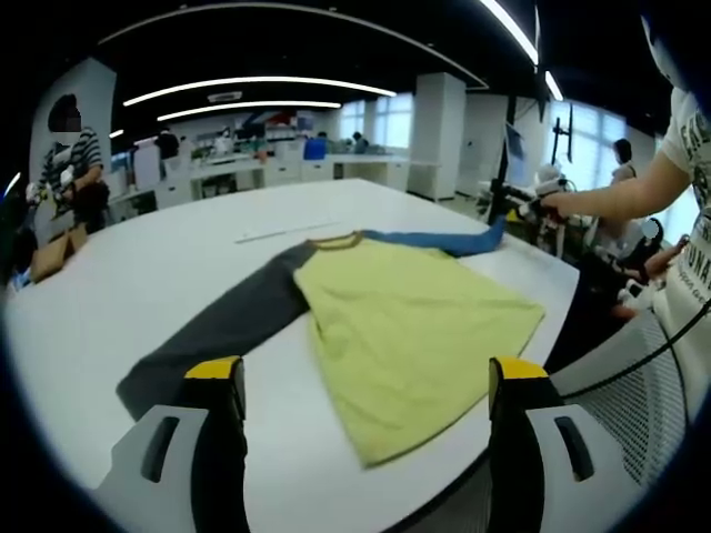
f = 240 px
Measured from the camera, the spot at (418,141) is 161.2in away.
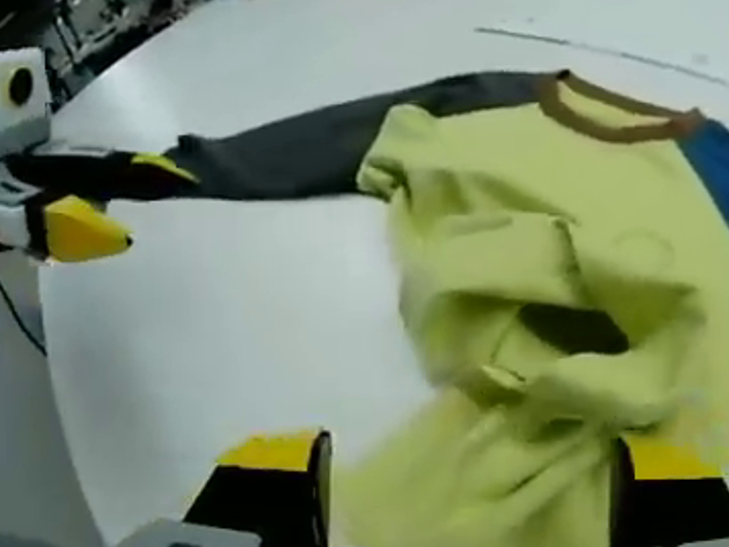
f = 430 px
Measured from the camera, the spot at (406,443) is 6.8in away.
